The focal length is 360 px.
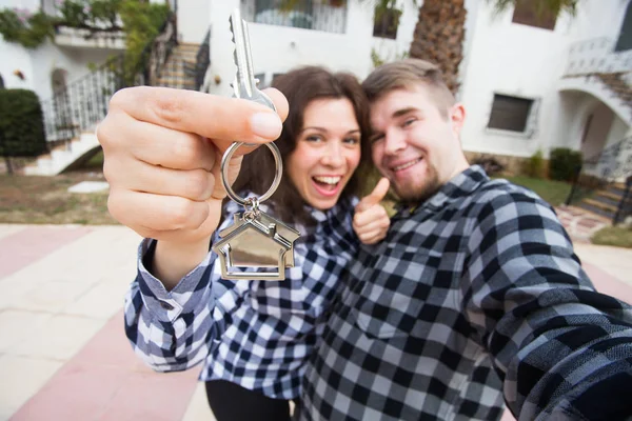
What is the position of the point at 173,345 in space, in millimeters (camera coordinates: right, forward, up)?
(-438, 1097, -416)

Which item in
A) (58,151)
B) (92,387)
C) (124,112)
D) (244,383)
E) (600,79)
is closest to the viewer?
(124,112)

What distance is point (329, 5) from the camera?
1102cm

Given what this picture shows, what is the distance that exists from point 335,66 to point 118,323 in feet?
31.7

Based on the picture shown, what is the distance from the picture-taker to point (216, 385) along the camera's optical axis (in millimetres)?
1747

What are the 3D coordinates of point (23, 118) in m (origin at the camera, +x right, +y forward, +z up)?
(-7.98, 9.74, 2.52)

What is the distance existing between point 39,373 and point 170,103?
335 centimetres

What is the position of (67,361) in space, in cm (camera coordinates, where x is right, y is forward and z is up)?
(-212, 306, -129)

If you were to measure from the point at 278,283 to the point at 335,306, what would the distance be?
0.91 feet

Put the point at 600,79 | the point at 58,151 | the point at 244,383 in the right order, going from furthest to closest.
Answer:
the point at 600,79, the point at 58,151, the point at 244,383

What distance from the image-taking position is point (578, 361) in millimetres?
735

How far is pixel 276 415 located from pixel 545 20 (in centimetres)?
1445

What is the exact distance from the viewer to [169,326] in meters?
1.05

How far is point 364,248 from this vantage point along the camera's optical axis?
168 cm

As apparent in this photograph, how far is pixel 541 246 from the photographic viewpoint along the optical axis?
1038mm

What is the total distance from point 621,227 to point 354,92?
9.17 meters

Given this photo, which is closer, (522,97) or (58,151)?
(58,151)

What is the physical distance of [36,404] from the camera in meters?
2.65

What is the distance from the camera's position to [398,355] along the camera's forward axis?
4.23ft

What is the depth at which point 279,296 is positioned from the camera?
5.25 ft

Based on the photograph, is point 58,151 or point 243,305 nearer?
point 243,305

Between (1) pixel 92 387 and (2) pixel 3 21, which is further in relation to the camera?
(2) pixel 3 21

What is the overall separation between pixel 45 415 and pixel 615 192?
12.9 meters
